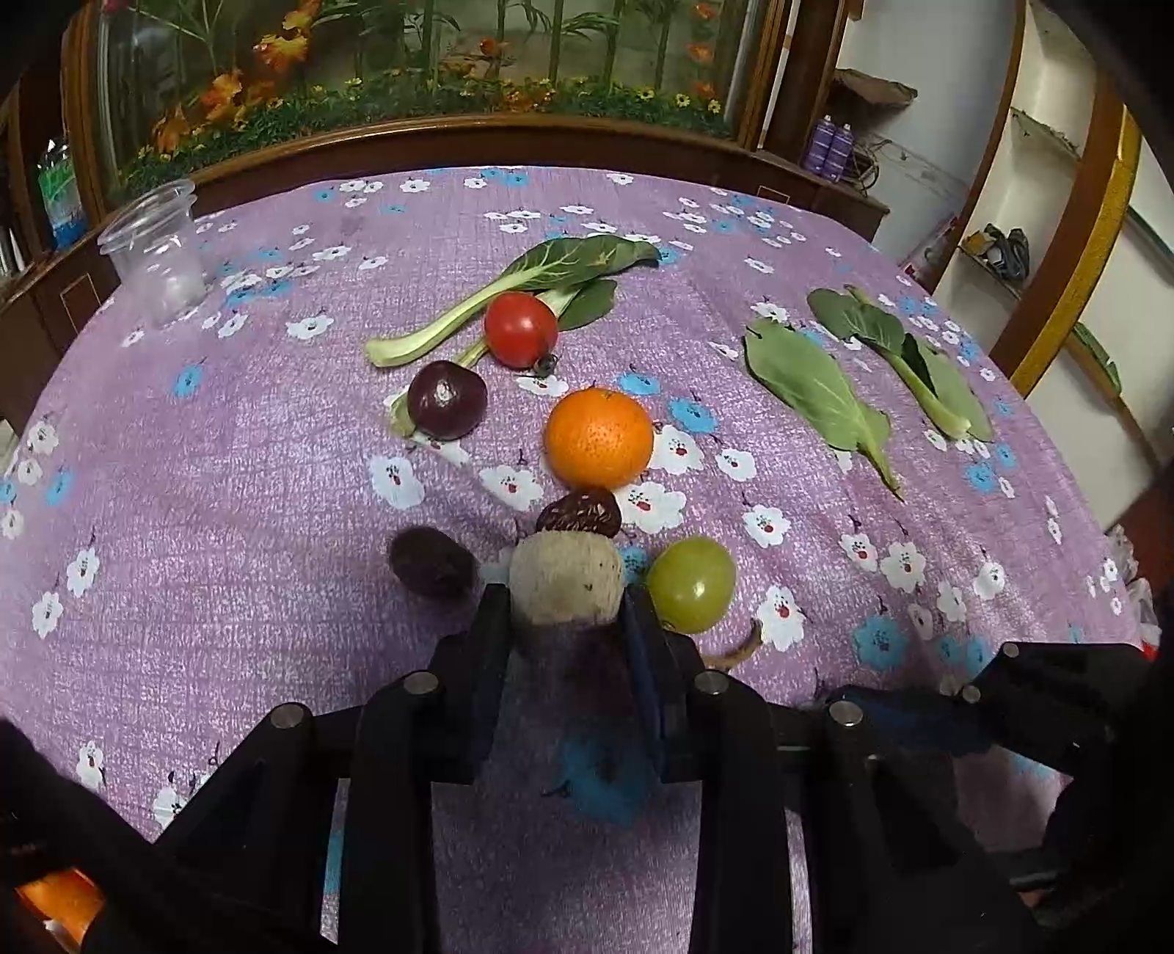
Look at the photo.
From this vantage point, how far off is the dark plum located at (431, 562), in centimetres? 11.8 cm
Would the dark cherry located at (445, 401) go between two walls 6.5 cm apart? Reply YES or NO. YES
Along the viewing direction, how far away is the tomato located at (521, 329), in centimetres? 17.6 cm
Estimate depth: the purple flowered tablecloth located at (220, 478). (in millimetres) 139 mm
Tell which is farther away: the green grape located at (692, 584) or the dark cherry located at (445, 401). The dark cherry
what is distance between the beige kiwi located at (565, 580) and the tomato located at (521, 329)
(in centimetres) 11.1 cm
